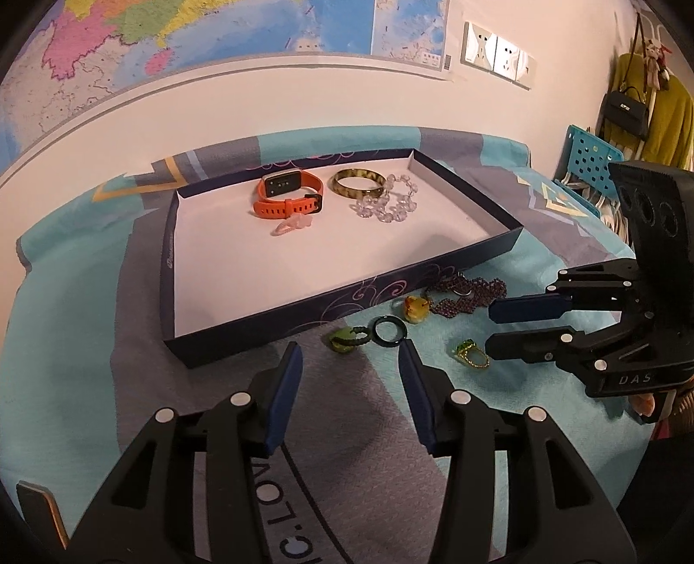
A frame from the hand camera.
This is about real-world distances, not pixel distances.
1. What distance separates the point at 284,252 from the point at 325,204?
3.1 in
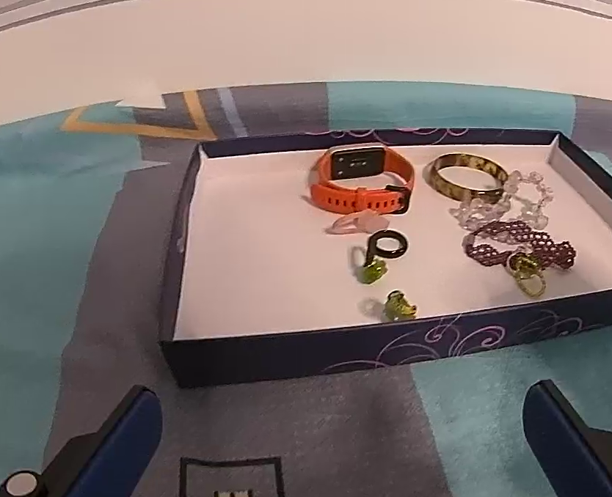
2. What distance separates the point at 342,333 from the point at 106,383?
4.4 in
